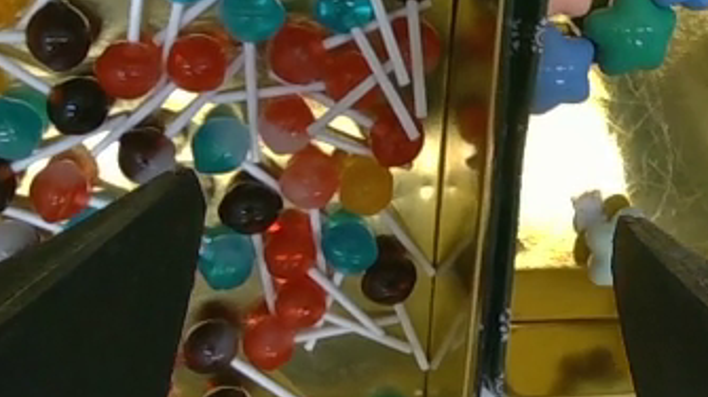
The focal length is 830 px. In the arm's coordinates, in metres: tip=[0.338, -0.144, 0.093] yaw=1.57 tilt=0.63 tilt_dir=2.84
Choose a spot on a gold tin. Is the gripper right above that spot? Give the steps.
Gold tin: at (702, 140)
Spot straight below the gripper: (354, 140)
Error right in the picture: about 0.100 m
Error up in the picture: about -0.008 m
Picture right, in the arm's axes = (cos(yaw), sin(yaw)) = (cos(1.57), sin(1.57)) = (0.001, 1.000)
Picture up, in the arm's axes = (-sin(yaw), cos(yaw)) = (-1.000, 0.001)
Move = error right * picture right + error up * picture up = 0.100 * (0.001, 1.000) + (-0.008) * (-1.000, 0.001) = (0.008, 0.100) m
New position = tip + move = (0.338, -0.144) + (0.008, 0.100) = (0.346, -0.044) m
Length of the move = sqrt(0.008^2 + 0.100^2) = 0.100 m
Lined up (within 0.02 m)? 0.100 >= 0.02, so no
